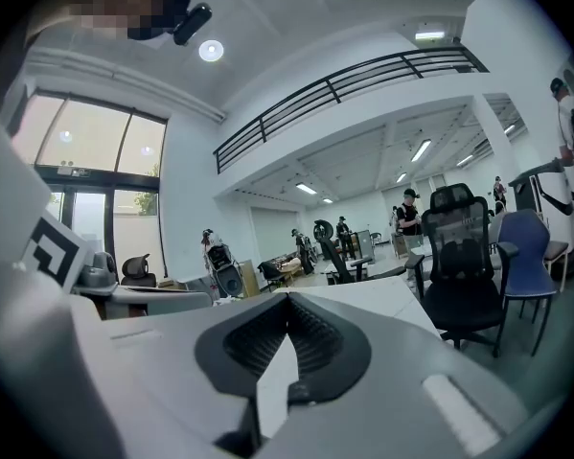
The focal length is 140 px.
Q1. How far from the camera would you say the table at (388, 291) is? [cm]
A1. I'd estimate 49.8 cm.

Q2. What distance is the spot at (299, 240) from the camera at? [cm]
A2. Around 431.2 cm.

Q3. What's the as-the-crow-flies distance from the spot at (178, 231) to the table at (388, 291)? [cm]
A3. I'd say 313.5 cm.

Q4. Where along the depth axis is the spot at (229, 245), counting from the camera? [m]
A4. Close to 3.300 m.

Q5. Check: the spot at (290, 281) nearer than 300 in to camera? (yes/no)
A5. Yes.

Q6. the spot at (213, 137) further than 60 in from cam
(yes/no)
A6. Yes.

